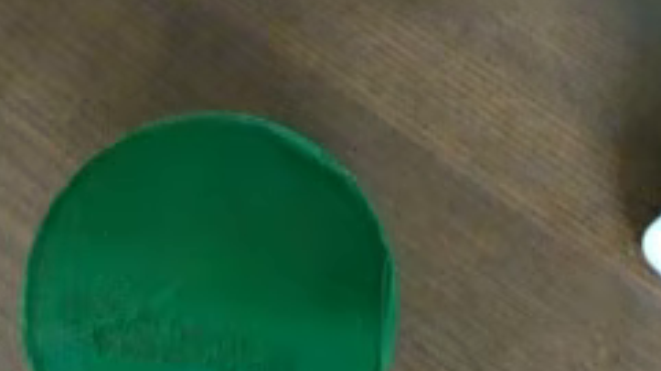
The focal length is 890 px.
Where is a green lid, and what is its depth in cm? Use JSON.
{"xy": [209, 281], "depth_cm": 15.5}
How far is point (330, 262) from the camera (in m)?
0.15
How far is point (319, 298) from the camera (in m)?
0.15
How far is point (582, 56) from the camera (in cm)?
25.5
